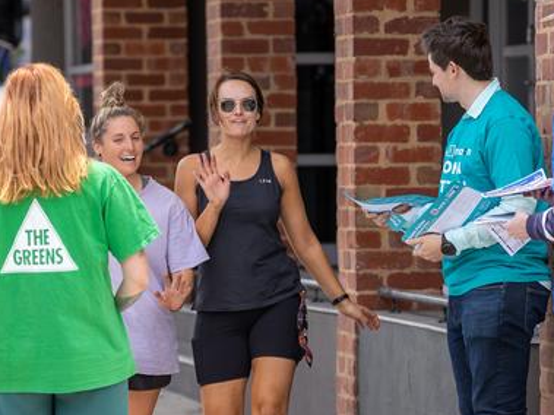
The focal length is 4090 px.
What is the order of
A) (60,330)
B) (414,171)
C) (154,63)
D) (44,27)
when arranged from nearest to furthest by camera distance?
(60,330)
(414,171)
(154,63)
(44,27)

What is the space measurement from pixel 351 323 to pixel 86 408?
7.21 m

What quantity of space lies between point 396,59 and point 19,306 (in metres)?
7.22

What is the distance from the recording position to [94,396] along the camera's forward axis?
12.1 meters

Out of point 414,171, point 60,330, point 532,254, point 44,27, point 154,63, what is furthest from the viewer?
point 44,27

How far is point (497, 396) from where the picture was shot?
14.1 m

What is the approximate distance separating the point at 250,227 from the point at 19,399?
164 inches

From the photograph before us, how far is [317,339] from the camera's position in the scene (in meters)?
20.6

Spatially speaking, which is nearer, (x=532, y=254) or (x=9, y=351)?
(x=9, y=351)

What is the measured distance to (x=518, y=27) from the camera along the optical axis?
859 inches

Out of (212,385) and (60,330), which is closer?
(60,330)

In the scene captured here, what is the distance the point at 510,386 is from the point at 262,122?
973 cm

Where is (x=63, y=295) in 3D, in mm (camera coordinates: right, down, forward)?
(-621, 257, 11907)

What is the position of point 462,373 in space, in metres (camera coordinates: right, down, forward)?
(0.66, 0.59, 14.58)

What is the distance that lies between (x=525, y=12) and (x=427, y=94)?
281 centimetres

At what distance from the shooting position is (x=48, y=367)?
11928mm

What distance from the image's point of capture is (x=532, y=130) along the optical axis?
1407cm

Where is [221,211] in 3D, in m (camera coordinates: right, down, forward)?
(-0.22, 0.01, 16.11)

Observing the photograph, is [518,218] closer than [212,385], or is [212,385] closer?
[518,218]

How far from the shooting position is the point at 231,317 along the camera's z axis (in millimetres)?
16185

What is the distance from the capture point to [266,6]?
23.3 m

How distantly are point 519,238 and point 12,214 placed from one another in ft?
7.06

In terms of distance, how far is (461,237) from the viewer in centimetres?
1394
